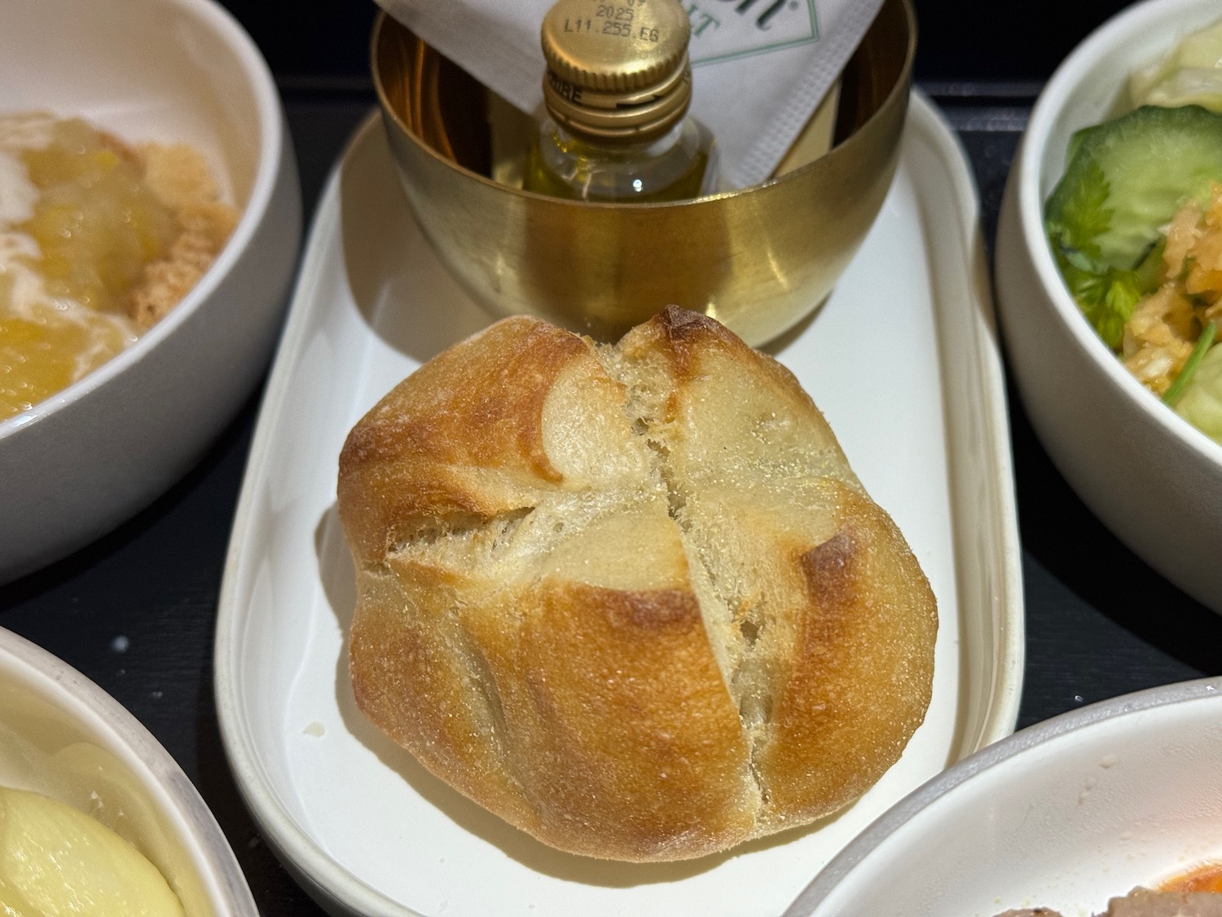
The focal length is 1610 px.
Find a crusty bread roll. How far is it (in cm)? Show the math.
Pixel: (627, 587)
Endpoints: (349, 435), (901, 743)
Span in pixels = sqrt((901 - 349)^2 + (743 - 435)^2) = 632 px
Physical span ≈ 7.9 cm
Depth = focal length * physical span / span in pixels = 1610 * 7.9 / 632 = 20.1 cm
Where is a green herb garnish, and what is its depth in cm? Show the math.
Pixel: (1190, 364)
Endpoints: (1167, 403), (1215, 323)
Span in pixels = sqrt((1215 - 1167)^2 + (403 - 323)^2) = 93 px
Physical span ≈ 1.3 cm
Depth = focal length * physical span / span in pixels = 1610 * 1.3 / 93 = 22.5 cm
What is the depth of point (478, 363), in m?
0.217
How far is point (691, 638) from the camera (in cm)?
19.2
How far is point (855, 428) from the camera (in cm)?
25.0
